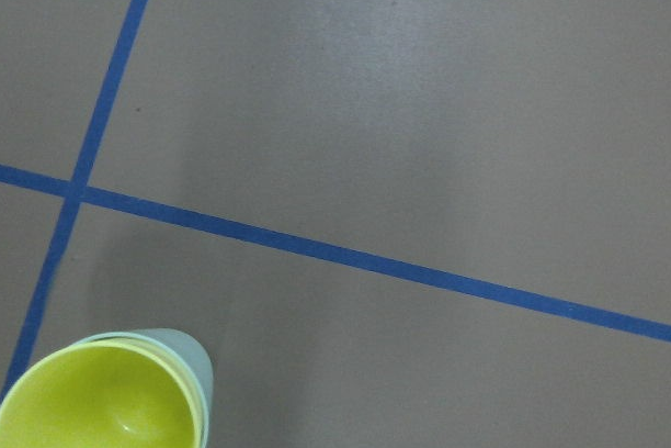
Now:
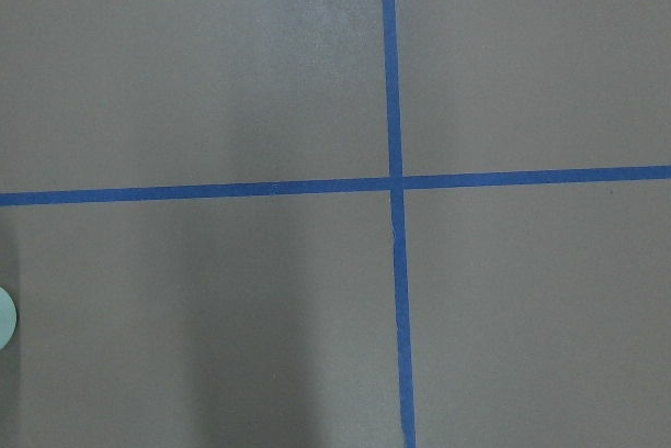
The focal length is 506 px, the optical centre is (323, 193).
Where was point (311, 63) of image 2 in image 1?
[649, 172]
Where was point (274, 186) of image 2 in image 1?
[576, 308]
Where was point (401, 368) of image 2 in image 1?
out of view
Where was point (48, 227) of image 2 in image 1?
[293, 284]
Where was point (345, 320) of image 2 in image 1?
out of view
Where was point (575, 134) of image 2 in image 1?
out of view
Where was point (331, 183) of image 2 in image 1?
[641, 324]
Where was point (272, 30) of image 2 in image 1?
[612, 120]
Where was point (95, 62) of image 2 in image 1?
[398, 95]
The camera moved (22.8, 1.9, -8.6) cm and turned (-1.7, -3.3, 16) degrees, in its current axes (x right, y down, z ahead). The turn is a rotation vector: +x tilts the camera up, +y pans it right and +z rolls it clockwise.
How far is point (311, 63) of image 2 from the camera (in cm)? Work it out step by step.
Same point in image 1: (649, 172)
Lens distortion: small
With the camera's turn undone = (649, 172) rotated by (1.7, 3.3, -16) degrees = (671, 59)
Shift in x = 671 − 311 = 360 px
Pixels from centre = 671 − 323 = 348 px
Depth = (focal length × move right − pixels from centre × move ahead) ÷ shift = (506 × 22.8 − 348 × (-8.6)) ÷ 360 = (11536.8 − (-2992.8)) ÷ 360 = 14529.6 ÷ 360 = 40.4 cm
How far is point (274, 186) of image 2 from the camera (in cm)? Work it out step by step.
Same point in image 1: (576, 308)
Lens distortion: small
With the camera's turn undone = (576, 308) rotated by (1.7, 3.3, -16) degrees = (633, 216)
Shift in x = 633 − 274 = 359 px
Pixels from centre = 633 − 323 = 310 px
Depth = (focal length × move right − pixels from centre × move ahead) ÷ shift = (506 × 22.8 − 310 × (-8.6)) ÷ 359 = (11536.8 − (-2666)) ÷ 359 = 14202.8 ÷ 359 = 39.6 cm
